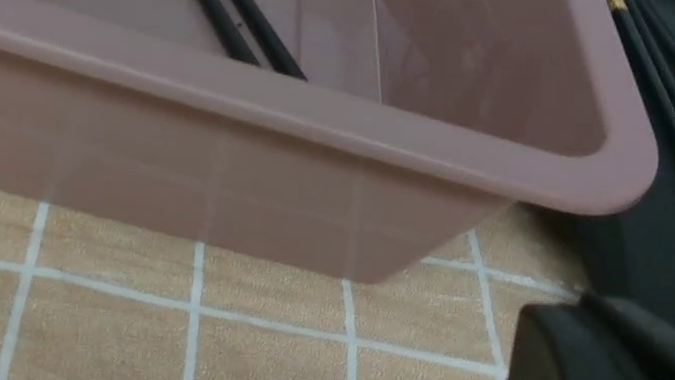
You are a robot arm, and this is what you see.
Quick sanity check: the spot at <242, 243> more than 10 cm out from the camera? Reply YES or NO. YES.
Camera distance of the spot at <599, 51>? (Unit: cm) 26.5 cm.
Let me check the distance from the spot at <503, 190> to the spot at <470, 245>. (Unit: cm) 12.0 cm.
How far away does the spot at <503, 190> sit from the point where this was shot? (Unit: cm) 21.7 cm.
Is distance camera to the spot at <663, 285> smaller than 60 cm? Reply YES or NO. YES.
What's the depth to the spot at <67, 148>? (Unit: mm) 234 mm.
